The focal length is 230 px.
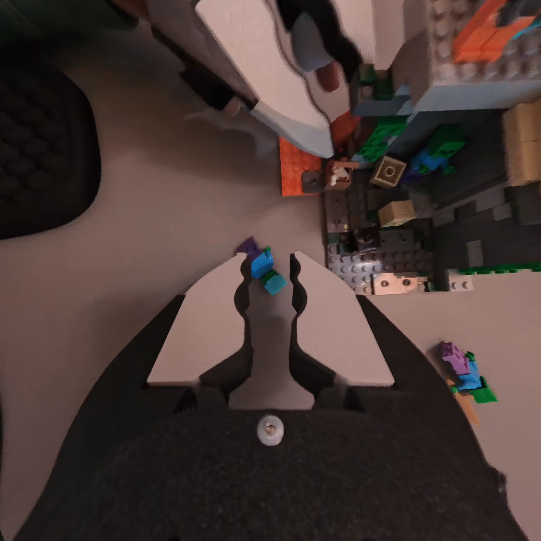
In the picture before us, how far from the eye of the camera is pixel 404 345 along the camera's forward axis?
73 millimetres

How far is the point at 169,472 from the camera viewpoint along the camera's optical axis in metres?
0.043

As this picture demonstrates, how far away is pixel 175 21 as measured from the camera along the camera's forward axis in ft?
0.309

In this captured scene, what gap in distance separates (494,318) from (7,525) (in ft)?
1.281

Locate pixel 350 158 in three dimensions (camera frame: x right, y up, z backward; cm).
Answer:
(5.7, 7.9, -16.1)

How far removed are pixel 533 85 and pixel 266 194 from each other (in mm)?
138

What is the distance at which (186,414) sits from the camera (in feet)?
0.171

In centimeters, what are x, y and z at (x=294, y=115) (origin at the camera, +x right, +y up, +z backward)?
(1.3, 8.2, -12.0)

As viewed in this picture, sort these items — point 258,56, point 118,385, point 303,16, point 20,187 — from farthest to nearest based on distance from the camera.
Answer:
point 20,187, point 303,16, point 258,56, point 118,385

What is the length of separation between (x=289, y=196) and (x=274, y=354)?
0.122 m

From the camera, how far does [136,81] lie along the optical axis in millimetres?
182

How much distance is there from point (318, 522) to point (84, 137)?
9.50 inches

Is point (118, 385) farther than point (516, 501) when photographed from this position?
No

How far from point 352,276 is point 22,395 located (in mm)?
262

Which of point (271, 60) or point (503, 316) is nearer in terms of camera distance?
point (271, 60)

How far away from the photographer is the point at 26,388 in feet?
0.556

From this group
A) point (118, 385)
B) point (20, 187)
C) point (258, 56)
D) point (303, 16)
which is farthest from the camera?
point (20, 187)

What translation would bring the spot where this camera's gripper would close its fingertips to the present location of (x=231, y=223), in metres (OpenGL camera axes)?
(-0.031, 0.028, -0.033)

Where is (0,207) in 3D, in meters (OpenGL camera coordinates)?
(-0.187, 0.044, -0.157)

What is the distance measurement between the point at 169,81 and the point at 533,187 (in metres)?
0.241

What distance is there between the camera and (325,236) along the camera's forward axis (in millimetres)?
177

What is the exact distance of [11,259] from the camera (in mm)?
175

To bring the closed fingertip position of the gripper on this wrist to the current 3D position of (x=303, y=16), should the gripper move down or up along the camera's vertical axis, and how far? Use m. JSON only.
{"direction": "up", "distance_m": 0.136}

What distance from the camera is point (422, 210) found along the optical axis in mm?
172

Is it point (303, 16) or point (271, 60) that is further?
point (303, 16)

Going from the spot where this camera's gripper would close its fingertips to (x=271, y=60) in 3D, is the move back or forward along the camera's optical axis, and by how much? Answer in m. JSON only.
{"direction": "back", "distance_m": 0.036}

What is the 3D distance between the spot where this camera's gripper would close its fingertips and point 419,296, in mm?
123
